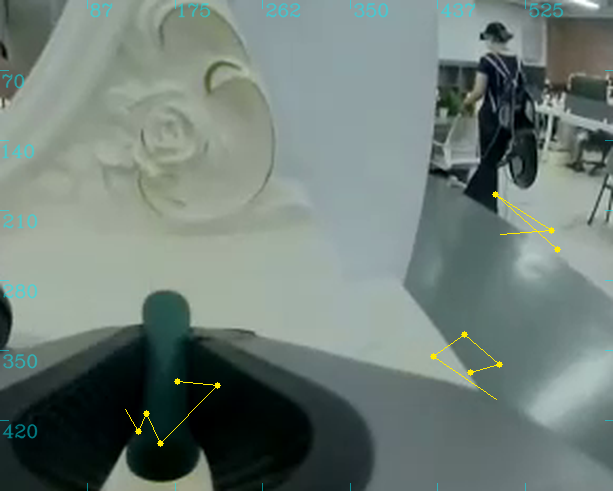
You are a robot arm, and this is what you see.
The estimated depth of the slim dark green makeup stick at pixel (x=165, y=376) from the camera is 0.10 meters.
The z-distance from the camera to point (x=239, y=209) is 0.27 meters.
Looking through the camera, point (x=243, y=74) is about 0.21 meters away.
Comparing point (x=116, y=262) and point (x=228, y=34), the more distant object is point (x=116, y=262).
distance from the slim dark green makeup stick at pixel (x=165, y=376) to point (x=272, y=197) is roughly 0.19 meters
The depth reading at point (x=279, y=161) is 0.28 meters.
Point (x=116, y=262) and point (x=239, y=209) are 0.11 meters apart.
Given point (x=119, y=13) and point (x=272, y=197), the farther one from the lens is point (x=272, y=197).
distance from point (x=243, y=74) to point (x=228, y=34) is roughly 0.03 meters
